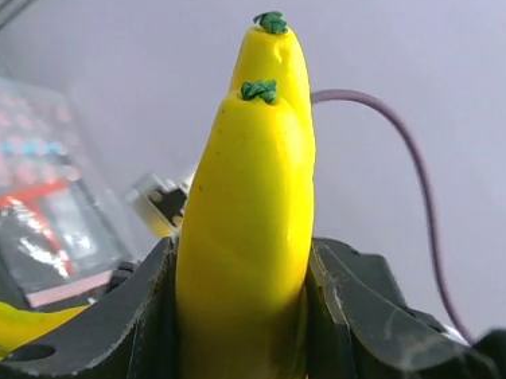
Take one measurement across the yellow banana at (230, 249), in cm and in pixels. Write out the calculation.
Actual span ≈ 2.6 cm
Edge pixels: (179, 247), (308, 253)
Span in the image = √((308 − 179)² + (253 − 247)²) = 129 px
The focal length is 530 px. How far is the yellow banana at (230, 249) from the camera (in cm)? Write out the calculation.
Distance = focal length × actual span ÷ span in the image = 530 × 2.6 ÷ 129 = 10.7 cm
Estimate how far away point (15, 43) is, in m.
0.851
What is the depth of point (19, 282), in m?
0.573
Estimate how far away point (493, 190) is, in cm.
73.6
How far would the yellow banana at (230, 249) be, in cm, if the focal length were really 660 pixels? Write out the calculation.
Distance = focal length × actual span ÷ span in the image = 660 × 2.6 ÷ 129 = 13.3 cm
